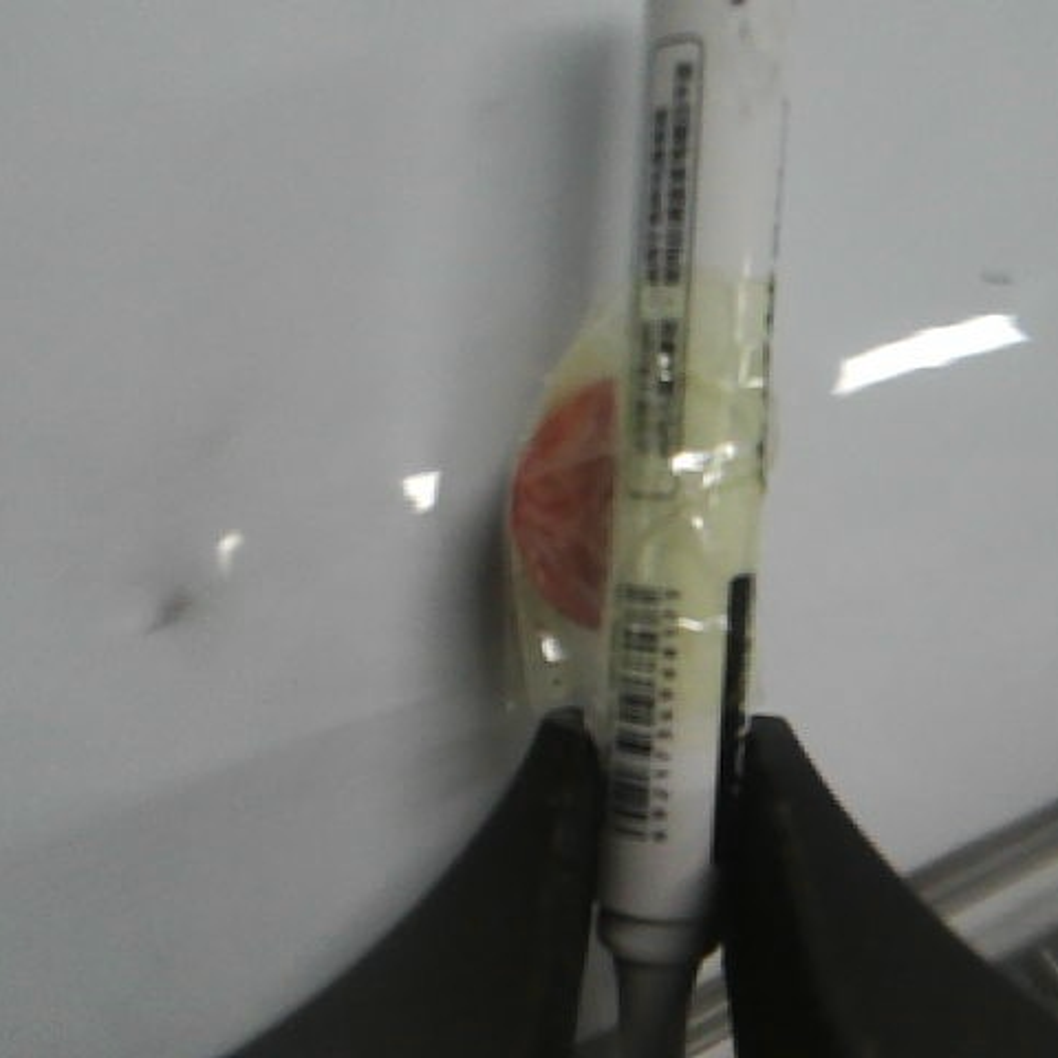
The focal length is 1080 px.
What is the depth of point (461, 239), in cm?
13.1
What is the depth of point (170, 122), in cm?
11.7
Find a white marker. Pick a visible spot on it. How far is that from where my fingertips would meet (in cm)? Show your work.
Where the fingertips would meet: pixel (665, 793), depth ~ 11.6 cm
White marker: pixel (691, 479), depth ~ 9.7 cm
Ahead = object depth - fingertip depth = 9.7 - 11.6 = -1.9 cm
Right of the fingertips ~ 0.2 cm
Down from the fingertips ~ -3.4 cm
Distance = sqrt(ahead**2 + right**2 + down**2) = sqrt((-1.9)**2 + 0.2**2 + (-3.4)**2) = 3.9 cm
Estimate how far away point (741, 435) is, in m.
0.10
